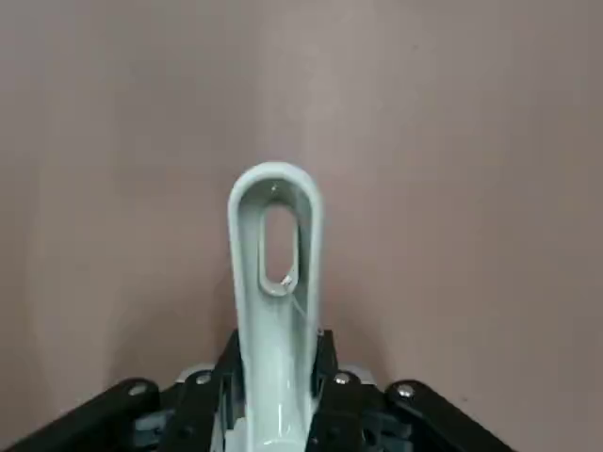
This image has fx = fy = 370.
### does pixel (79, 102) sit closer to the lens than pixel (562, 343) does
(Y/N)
Y

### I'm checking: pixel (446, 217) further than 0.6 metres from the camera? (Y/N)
N

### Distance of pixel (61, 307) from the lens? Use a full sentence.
Measured from the camera, pixel (61, 307) is 0.266 metres away.

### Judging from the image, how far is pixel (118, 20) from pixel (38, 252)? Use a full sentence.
In the real scene, pixel (118, 20) and pixel (38, 252) are separated by 0.182 metres, point to point.

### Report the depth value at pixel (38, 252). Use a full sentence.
Pixel (38, 252) appears at a camera distance of 0.264 metres.

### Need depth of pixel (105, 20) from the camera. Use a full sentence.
In camera coordinates, pixel (105, 20) has a depth of 0.269 metres.

